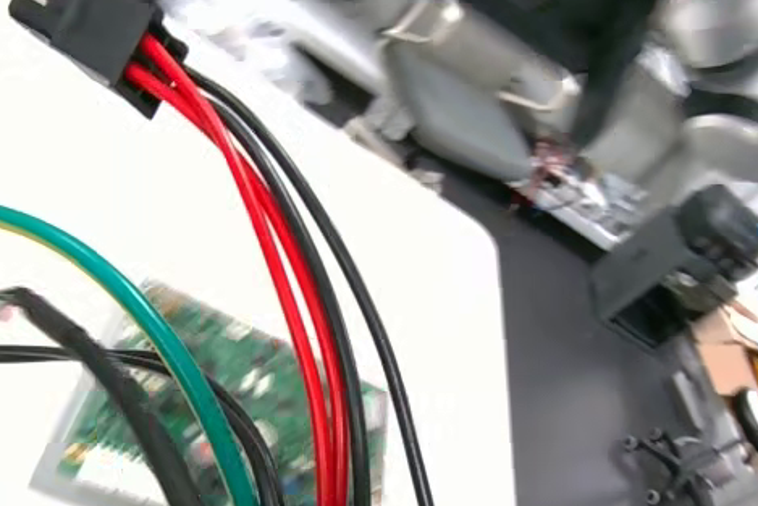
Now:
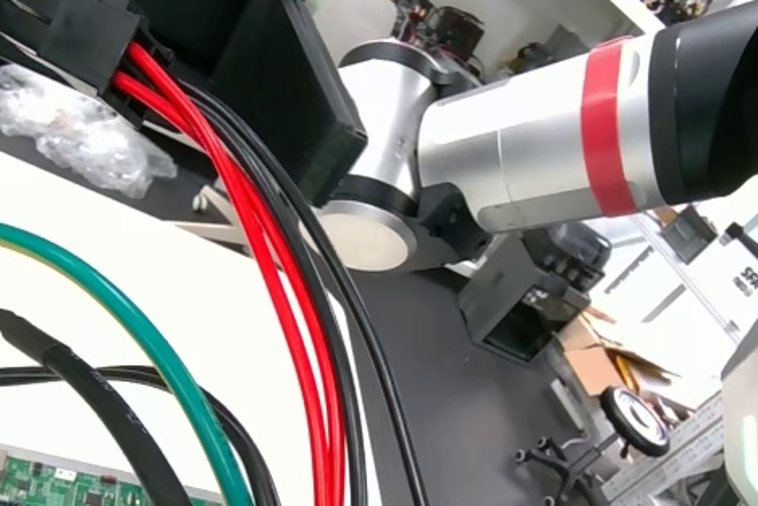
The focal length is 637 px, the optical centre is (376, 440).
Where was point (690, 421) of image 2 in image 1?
out of view
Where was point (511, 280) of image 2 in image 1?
[653, 259]
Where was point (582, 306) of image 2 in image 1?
[727, 298]
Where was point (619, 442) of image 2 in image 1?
[741, 448]
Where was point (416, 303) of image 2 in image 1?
[546, 269]
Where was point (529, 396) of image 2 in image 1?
[649, 385]
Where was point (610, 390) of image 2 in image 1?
[744, 391]
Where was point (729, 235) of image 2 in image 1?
out of view
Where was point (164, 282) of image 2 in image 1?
[324, 185]
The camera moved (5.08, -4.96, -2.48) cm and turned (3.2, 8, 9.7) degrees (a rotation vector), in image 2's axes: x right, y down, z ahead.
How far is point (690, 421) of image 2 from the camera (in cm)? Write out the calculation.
Same point in image 1: out of view, so can't triangulate
Depth ≈ 276.4 cm
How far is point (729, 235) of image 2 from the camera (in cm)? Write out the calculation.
Same point in image 1: out of view, so can't triangulate
Depth ≈ 299.7 cm
